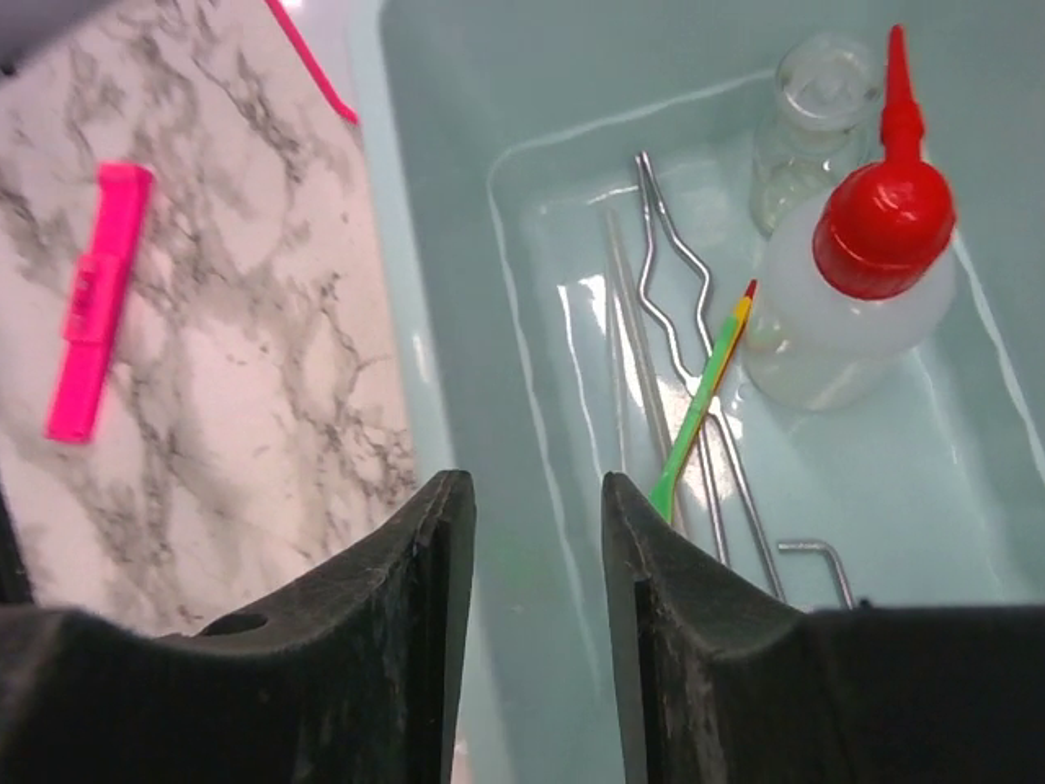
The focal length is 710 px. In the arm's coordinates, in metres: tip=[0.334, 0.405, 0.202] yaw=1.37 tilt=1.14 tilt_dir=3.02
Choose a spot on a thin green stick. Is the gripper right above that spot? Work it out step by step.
Thin green stick: at (698, 417)
Where the gripper would land: (616, 539)
Error right in the image: about 0.039 m
Error up in the image: about 0.051 m
Image right, in the arm's axes = (cos(yaw), sin(yaw)) = (cos(1.37), sin(1.37)) = (0.199, 0.980)
Image up, in the arm's axes = (-sin(yaw), cos(yaw)) = (-0.980, 0.199)
Move = error right * image right + error up * image up = 0.039 * (0.199, 0.980) + 0.051 * (-0.980, 0.199) = (-0.042, 0.048) m
Goal = tip + move = (0.334, 0.405) + (-0.042, 0.048) = (0.292, 0.453) m
Length of the move = sqrt((-0.042)^2 + 0.048^2) = 0.064 m
Lined up (within 0.02 m)? 0.064 >= 0.02, so no
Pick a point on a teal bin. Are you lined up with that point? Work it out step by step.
Teal bin: at (422, 245)
Where the gripper would land: (616, 539)
Error right in the image: about -0.042 m
Error up in the image: about 0.077 m
Image right, in the arm's axes = (cos(yaw), sin(yaw)) = (cos(1.37), sin(1.37)) = (0.199, 0.980)
Image up, in the arm's axes = (-sin(yaw), cos(yaw)) = (-0.980, 0.199)
Move = error right * image right + error up * image up = -0.042 * (0.199, 0.980) + 0.077 * (-0.980, 0.199) = (-0.084, -0.026) m
Goal = tip + move = (0.334, 0.405) + (-0.084, -0.026) = (0.250, 0.379) m
Length of the move = sqrt((-0.084)^2 + (-0.026)^2) = 0.088 m
Lined up (within 0.02 m)? 0.088 >= 0.02, so no
